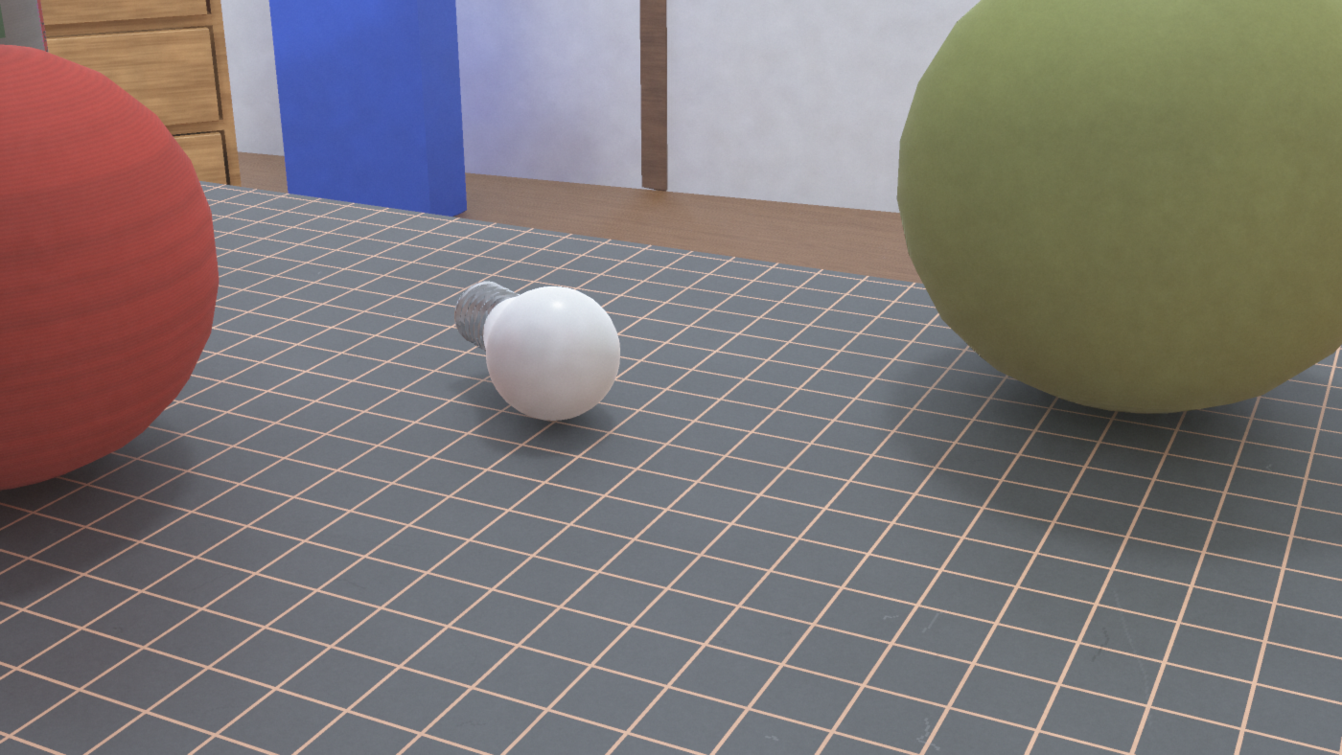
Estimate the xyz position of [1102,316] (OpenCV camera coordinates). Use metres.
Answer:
(0.065, -0.009, 0.229)

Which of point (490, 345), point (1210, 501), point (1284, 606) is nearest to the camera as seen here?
point (1284, 606)

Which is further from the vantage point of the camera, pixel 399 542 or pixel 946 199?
pixel 946 199

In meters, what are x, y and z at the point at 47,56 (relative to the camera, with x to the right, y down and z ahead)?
(-0.092, -0.047, 0.225)

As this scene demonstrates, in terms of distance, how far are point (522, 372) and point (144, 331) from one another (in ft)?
0.20

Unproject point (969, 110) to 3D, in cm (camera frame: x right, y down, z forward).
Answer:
(4.6, -4.1, 23.6)

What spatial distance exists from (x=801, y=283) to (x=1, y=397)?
0.560 ft

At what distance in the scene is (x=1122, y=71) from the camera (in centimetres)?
22.1

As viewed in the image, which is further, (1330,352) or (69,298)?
(1330,352)

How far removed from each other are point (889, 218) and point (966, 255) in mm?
2682

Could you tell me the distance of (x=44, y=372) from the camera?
0.21 meters

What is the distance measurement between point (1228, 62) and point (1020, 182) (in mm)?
33

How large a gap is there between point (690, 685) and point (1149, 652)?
58mm

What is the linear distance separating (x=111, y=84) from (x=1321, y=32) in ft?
0.59

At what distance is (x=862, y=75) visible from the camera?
9.358 feet

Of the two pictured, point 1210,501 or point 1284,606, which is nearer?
point 1284,606

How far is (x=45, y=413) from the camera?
21.2cm

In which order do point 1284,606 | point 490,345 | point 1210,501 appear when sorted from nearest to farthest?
point 1284,606 → point 1210,501 → point 490,345

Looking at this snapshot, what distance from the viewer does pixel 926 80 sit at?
25.3 centimetres

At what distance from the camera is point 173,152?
23.0 cm

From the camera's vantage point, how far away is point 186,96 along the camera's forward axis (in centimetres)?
183.8

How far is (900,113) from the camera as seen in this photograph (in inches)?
112.31

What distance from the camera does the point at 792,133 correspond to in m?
2.94
